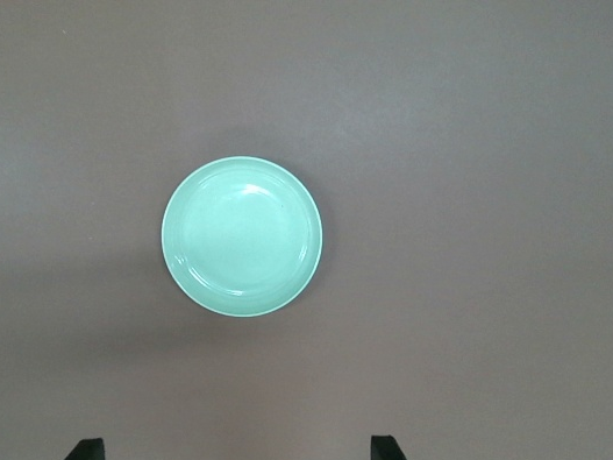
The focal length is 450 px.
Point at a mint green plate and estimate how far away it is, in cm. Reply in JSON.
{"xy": [240, 224], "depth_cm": 57.2}
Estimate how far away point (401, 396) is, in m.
0.625
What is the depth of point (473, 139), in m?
0.547
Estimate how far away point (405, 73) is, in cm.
53.2
